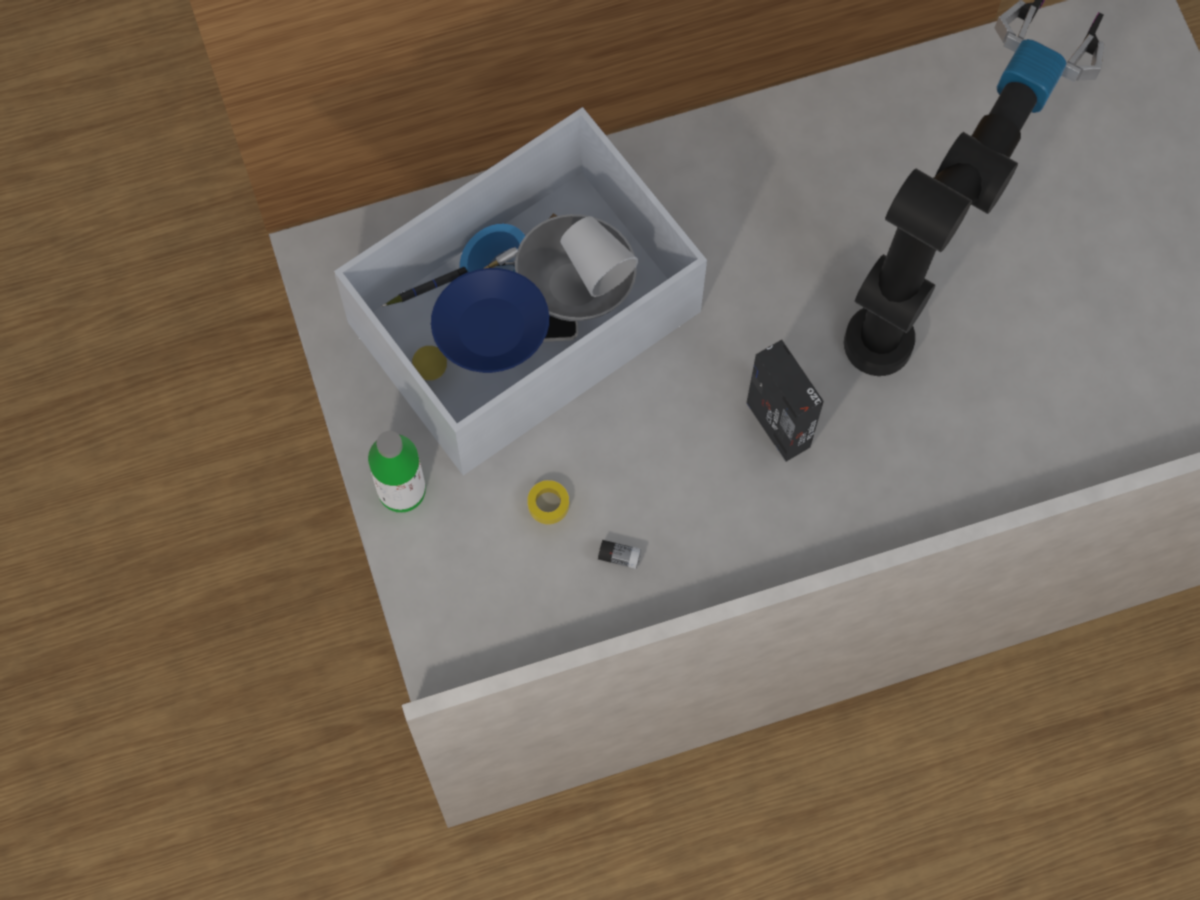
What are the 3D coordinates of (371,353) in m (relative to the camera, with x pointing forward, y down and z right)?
(2.911, -0.125, -0.296)

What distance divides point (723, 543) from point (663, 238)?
0.394m

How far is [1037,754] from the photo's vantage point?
136.12 inches

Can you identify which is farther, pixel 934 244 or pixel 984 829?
pixel 984 829

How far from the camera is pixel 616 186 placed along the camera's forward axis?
289.1 centimetres

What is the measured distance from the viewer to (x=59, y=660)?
349.9 cm

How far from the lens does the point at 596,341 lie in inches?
108.57

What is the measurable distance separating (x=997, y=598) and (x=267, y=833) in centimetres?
116.2

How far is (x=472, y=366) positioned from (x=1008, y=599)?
2.911ft

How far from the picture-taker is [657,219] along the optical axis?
2.821 metres

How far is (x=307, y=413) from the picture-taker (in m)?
3.630

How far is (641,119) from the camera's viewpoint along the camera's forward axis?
379.1 centimetres

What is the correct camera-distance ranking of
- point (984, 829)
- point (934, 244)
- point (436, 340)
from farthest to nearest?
point (984, 829) → point (436, 340) → point (934, 244)

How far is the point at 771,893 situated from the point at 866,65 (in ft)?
4.081

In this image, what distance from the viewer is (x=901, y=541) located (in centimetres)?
283.5

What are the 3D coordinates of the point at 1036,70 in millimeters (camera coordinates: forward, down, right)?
(2658, -449, 517)

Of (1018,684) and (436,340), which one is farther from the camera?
(1018,684)

